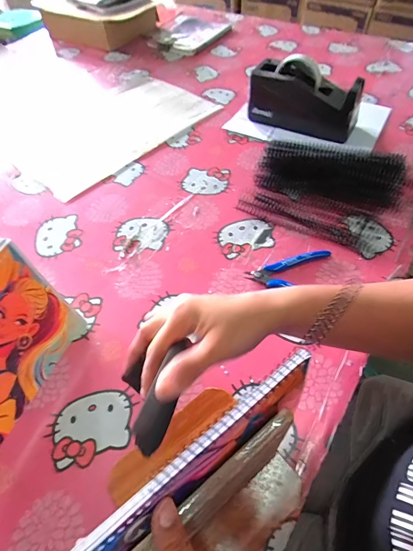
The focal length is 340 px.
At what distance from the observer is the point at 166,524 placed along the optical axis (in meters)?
0.208

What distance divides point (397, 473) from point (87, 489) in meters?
0.299

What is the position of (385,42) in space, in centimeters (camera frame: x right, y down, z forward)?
(43.3, -56.2, 83.2)

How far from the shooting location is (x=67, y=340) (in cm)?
42.1

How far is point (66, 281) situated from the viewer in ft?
1.591

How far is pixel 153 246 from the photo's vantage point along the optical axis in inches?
20.35

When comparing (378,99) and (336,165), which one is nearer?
(336,165)

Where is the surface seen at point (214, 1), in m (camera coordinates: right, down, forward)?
(0.043, -1.524, 1.919)

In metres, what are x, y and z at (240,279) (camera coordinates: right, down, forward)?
(0.047, 0.006, 0.470)

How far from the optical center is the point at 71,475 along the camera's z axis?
0.342 m

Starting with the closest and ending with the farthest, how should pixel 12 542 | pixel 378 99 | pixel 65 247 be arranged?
1. pixel 12 542
2. pixel 65 247
3. pixel 378 99

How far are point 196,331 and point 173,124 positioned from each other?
29.25 inches

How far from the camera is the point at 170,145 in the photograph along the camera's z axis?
0.669m

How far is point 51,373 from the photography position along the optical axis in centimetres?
40.6

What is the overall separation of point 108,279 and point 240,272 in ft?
0.608

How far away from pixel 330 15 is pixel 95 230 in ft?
5.135

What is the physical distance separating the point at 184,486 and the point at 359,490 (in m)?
0.276

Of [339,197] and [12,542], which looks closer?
[12,542]

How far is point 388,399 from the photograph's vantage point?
0.452m

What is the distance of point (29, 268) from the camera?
367 mm

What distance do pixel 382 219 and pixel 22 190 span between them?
1.977ft

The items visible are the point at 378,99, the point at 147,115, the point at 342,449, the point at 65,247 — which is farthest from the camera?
the point at 147,115

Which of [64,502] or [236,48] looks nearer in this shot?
[64,502]
